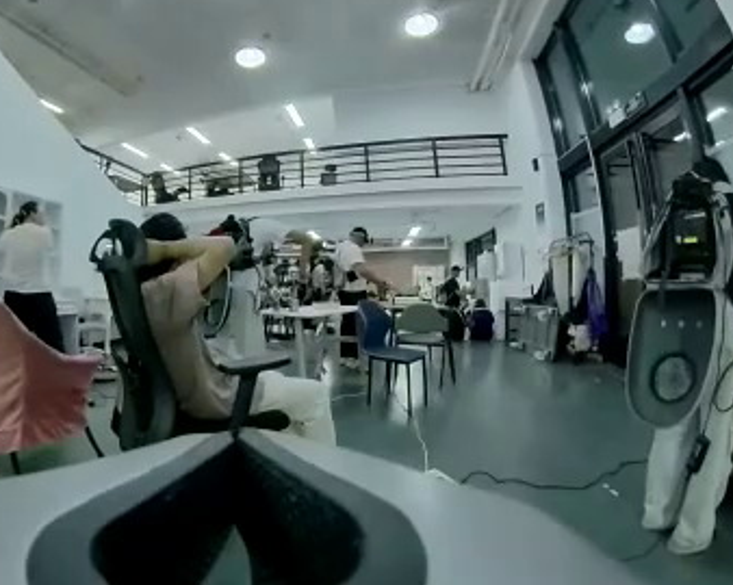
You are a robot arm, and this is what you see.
Would you say the point at (400, 81) sits under 9 m away from the camera? Answer yes or no. yes
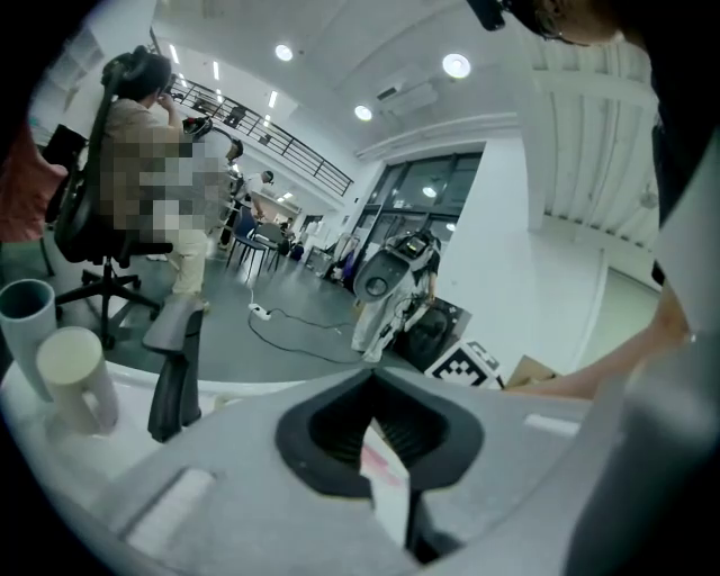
Would you say the point at (468, 309) sits under 1.3 m away from the camera? Answer yes or no. no
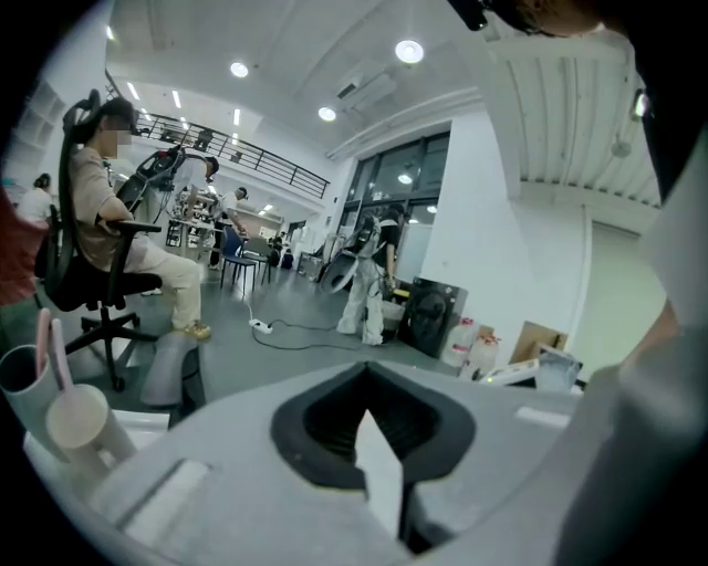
Would you say the point at (404, 176) sits under 3 m away from the camera? Answer yes or no. no
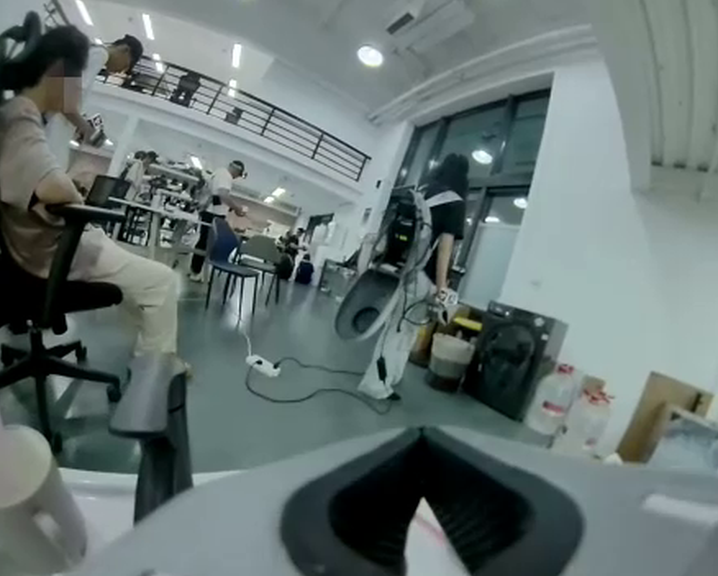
Would you say the point at (574, 112) sits under 1 m away from the camera? Answer yes or no. no
